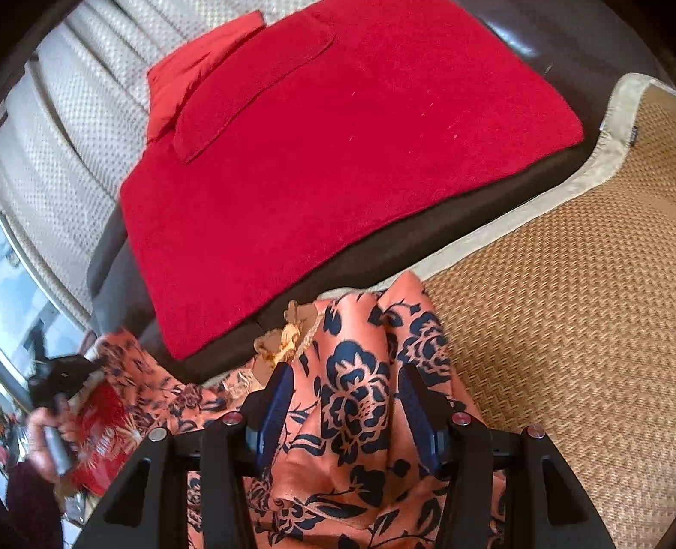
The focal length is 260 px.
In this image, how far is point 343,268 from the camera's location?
1.194 feet

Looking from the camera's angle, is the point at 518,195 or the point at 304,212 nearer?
the point at 518,195

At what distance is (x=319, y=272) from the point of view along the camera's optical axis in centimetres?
37.5

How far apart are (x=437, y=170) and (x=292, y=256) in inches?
9.36

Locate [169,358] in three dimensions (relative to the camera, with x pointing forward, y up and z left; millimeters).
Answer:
(544, -204, 428)

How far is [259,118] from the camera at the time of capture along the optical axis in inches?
14.82

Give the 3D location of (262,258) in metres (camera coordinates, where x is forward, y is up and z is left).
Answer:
(0.404, 0.027, 0.119)

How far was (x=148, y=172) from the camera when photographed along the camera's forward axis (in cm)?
49.4

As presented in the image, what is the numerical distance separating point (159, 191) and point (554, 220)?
2.386ft

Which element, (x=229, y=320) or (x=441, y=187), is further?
(x=229, y=320)

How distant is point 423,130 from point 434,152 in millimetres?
35

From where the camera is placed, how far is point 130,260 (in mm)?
567

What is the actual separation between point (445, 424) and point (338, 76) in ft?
1.45

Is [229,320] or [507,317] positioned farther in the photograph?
[229,320]

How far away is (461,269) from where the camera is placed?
292 mm

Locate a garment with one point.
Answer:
[358,407]

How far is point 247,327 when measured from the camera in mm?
438

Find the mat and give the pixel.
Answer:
(572, 317)

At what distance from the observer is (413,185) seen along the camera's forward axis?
0.32 metres
